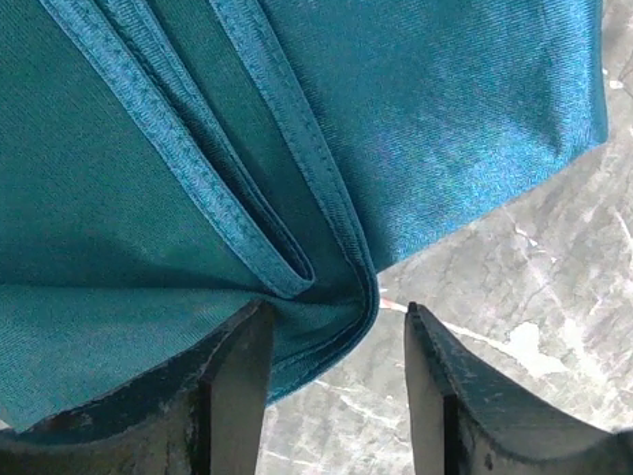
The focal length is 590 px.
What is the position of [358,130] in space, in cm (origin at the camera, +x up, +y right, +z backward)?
(2.5, 1.0, -13.9)

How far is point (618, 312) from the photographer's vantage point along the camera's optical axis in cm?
19.5

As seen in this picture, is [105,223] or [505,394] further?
[105,223]

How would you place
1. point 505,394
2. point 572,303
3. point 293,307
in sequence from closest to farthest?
point 505,394, point 293,307, point 572,303

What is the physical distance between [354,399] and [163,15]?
12.6 cm

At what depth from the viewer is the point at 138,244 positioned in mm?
143

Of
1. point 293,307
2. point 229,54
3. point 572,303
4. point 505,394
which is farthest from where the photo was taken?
point 572,303

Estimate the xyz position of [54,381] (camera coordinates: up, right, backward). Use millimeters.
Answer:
(-35, -64, -148)

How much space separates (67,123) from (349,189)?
0.064 metres

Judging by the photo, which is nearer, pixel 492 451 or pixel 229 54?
pixel 492 451

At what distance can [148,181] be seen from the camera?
0.449ft

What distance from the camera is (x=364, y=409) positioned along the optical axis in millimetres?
193

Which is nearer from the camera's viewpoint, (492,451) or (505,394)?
(492,451)

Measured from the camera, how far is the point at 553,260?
0.177 metres

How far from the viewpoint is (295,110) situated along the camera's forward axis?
0.134 metres

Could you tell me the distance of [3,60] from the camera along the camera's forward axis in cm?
12.1

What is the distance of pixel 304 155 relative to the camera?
0.139 metres

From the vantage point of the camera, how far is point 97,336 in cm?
14.6

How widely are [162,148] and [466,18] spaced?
0.240 ft

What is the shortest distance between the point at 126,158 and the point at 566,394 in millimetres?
173

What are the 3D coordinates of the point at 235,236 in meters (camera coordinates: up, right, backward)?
(0.000, -0.019, -0.143)

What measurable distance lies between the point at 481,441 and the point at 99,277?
0.355 feet
